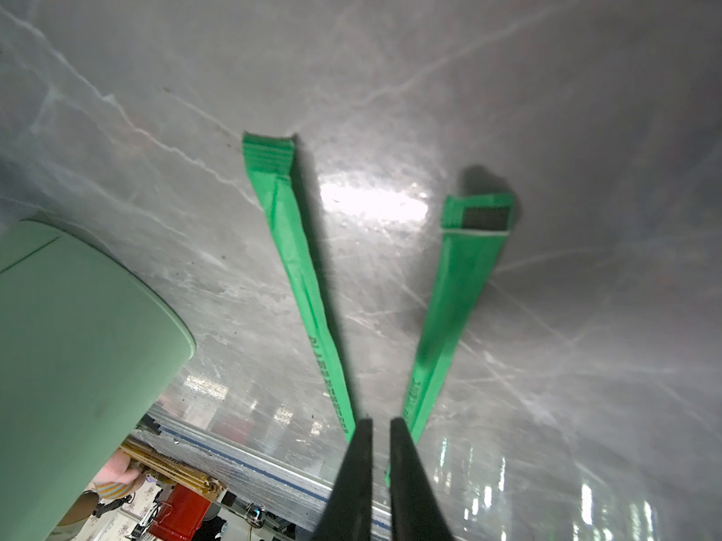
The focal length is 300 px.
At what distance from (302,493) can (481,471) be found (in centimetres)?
32.4

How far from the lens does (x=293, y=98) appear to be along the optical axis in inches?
2.44

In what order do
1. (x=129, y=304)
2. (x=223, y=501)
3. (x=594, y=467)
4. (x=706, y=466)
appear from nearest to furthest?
(x=706, y=466), (x=594, y=467), (x=129, y=304), (x=223, y=501)

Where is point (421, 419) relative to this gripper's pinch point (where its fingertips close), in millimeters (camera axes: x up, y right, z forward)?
(-12, 22, 37)

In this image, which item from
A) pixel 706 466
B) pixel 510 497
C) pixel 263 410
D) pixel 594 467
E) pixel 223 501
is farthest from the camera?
pixel 223 501

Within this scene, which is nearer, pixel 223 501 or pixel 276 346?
pixel 276 346

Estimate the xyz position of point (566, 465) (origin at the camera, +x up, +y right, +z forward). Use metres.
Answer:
(-0.076, 0.086, 0.126)

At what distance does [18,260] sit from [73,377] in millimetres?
50

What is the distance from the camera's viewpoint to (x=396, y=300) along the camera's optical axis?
0.307 ft

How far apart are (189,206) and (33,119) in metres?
0.053

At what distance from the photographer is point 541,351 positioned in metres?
0.087

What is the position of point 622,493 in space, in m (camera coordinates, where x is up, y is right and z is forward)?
(-0.088, 0.110, 0.126)

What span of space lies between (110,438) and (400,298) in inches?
6.03

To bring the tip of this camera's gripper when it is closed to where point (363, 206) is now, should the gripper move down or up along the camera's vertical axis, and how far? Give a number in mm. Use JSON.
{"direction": "up", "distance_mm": 63}

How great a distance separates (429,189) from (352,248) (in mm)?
28

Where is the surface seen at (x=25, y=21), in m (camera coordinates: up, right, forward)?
(0.055, -0.079, 0.073)

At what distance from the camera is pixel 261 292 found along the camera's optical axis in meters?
0.118

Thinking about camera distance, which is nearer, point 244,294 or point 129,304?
point 244,294

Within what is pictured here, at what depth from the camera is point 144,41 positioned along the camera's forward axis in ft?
0.214

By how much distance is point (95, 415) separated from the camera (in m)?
0.137

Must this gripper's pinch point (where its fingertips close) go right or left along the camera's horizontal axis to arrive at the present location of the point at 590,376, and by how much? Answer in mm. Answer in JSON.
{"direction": "right", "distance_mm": 62}

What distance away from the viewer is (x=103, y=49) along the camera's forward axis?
0.070m

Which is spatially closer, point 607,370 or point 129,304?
point 607,370

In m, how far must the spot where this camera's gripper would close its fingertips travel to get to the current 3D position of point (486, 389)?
0.044

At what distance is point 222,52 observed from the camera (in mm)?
61

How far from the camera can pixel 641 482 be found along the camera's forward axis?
11.5cm
